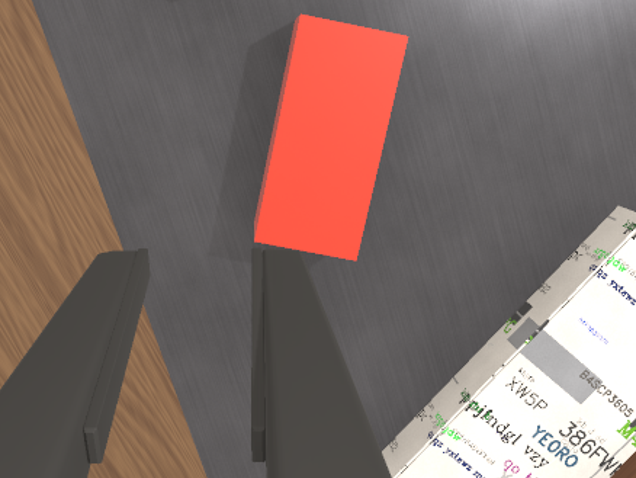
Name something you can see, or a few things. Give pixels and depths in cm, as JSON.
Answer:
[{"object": "book", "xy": [588, 410], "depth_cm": 31.4}, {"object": "block", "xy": [328, 137], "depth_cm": 26.3}]

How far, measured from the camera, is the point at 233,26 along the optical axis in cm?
28.0

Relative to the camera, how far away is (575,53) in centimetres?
29.8

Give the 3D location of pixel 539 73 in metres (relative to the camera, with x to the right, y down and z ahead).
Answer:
(0.096, -0.073, 0.298)

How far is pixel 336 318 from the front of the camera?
1.042ft

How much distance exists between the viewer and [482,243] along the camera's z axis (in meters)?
0.315

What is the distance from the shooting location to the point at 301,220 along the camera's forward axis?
27.1 cm

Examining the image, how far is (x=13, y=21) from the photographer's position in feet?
0.886

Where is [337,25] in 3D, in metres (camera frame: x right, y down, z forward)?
(0.007, -0.082, 0.253)

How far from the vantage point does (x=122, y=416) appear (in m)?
0.320

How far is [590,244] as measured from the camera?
1.030ft
